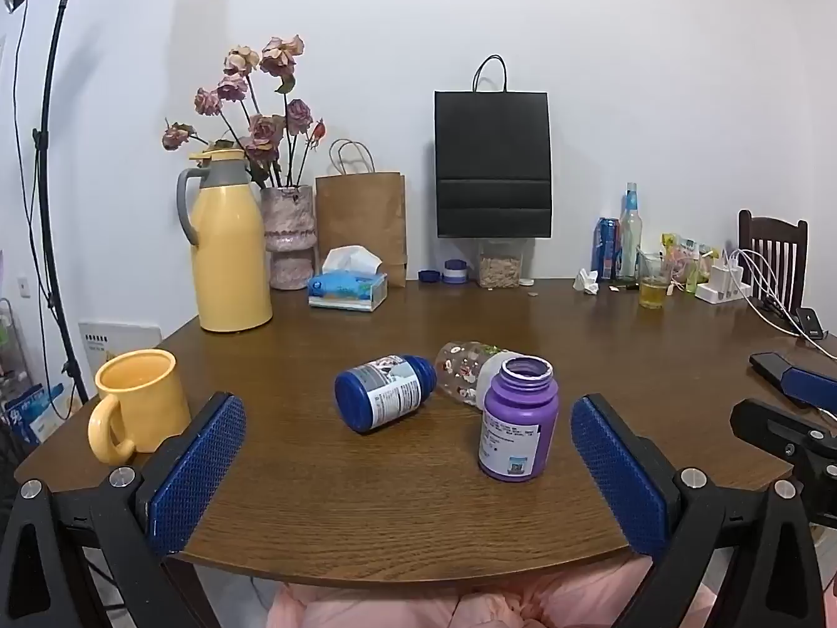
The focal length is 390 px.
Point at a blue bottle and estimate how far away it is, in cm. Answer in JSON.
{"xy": [384, 393], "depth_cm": 34.8}
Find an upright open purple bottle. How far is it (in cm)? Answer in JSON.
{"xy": [517, 425], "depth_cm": 26.9}
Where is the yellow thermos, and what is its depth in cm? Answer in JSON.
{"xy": [229, 248], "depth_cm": 57.6}
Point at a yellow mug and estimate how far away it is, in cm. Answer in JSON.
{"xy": [137, 412], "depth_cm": 28.1}
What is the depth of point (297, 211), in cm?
81.2
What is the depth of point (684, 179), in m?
0.870
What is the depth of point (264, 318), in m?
0.643
